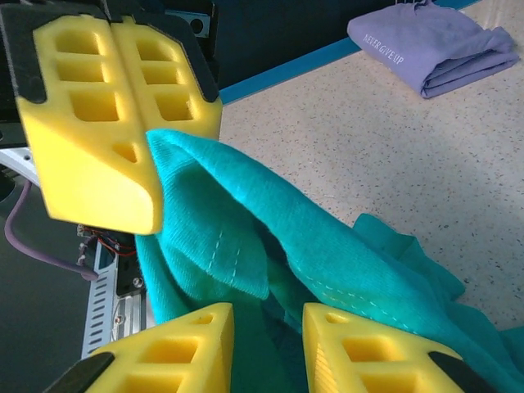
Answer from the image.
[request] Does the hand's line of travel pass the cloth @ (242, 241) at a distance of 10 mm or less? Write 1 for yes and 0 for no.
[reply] 0
